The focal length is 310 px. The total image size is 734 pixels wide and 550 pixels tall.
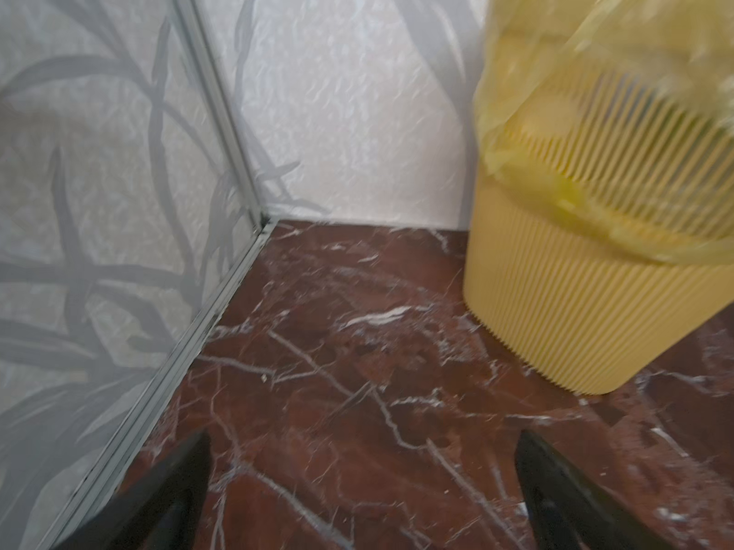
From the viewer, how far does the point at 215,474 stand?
0.959 ft

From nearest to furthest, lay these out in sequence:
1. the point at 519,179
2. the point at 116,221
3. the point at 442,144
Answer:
1. the point at 519,179
2. the point at 116,221
3. the point at 442,144

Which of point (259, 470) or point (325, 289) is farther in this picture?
point (325, 289)

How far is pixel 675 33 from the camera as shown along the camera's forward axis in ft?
0.435

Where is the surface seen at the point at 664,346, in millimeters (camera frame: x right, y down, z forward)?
(252, 56, 267)

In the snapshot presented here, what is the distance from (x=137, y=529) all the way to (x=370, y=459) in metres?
0.260

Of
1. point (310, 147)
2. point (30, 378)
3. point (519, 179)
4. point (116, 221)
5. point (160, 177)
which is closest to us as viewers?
point (519, 179)

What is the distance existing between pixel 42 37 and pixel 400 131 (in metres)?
0.394

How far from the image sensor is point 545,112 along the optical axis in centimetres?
19.1

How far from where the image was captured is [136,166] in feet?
1.212

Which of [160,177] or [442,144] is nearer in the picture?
[160,177]

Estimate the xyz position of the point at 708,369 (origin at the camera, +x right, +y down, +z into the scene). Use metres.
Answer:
(0.363, 0.094, 0.336)

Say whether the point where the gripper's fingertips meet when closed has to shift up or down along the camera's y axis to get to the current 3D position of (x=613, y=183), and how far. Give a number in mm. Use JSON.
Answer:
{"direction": "up", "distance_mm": 99}

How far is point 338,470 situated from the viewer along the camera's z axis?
28.9 centimetres

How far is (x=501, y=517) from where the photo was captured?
26.0 centimetres

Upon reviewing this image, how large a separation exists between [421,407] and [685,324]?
226 mm

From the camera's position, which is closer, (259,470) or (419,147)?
(259,470)

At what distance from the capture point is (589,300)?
0.248 meters

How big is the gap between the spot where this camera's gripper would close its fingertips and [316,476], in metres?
0.234

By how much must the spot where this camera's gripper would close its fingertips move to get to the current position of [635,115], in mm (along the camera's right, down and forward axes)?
(133, -123, 58)

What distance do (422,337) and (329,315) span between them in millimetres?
125

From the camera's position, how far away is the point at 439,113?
17.32 inches

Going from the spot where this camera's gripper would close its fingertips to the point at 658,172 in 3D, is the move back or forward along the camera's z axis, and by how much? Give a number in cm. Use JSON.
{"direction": "forward", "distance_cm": 6.3}

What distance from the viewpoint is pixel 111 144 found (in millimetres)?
338

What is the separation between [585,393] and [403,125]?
1.280 ft

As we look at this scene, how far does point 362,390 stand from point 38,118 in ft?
1.283

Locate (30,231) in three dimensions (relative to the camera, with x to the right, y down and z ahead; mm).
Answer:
(-307, -37, 276)
